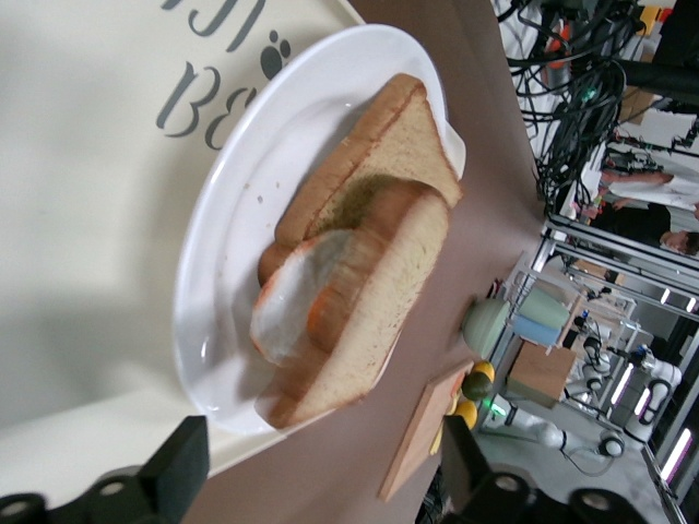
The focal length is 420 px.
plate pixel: (220, 251)
